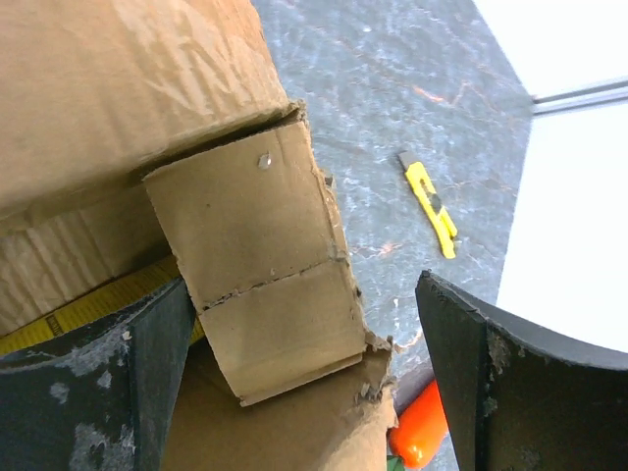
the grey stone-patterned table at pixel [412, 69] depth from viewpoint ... 38.7 cm
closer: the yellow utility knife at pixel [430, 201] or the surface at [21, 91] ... the surface at [21, 91]
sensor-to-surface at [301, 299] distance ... 13.5 cm
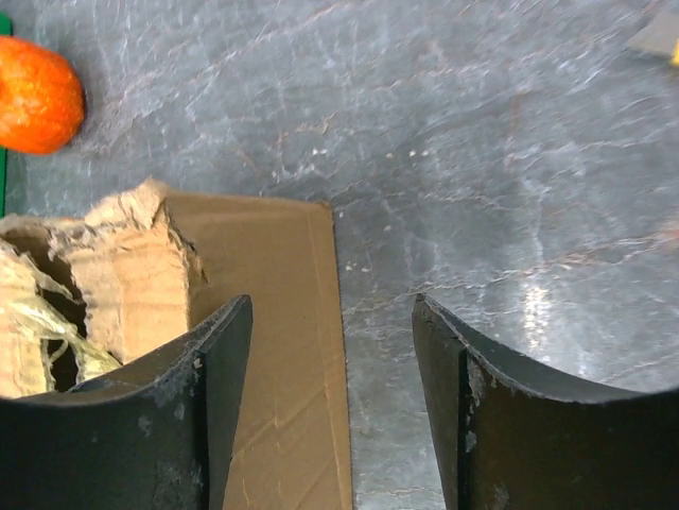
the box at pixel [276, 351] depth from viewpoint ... 18.5 cm
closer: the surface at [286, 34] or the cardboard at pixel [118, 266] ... the cardboard at pixel [118, 266]
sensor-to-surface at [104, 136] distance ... 31.7 cm
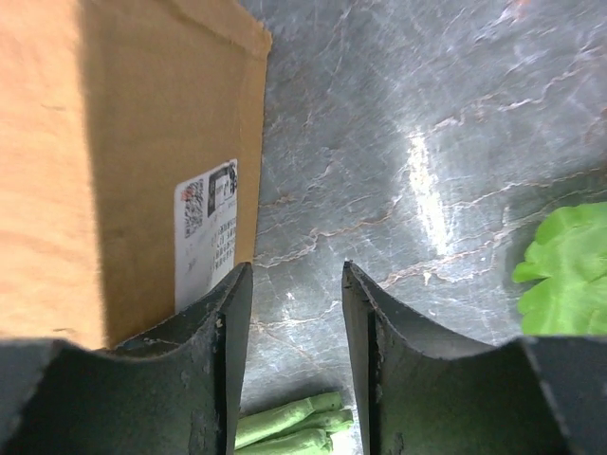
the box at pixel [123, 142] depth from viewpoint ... 7.2 cm
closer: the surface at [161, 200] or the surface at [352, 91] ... the surface at [161, 200]
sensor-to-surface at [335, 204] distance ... 19.6 cm
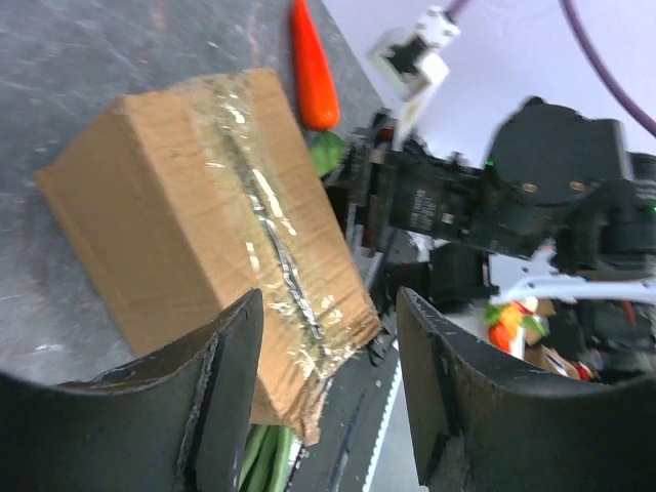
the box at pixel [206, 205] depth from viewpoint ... 21.4 cm
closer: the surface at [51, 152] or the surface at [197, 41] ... the surface at [51, 152]
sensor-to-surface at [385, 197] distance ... 27.8 cm
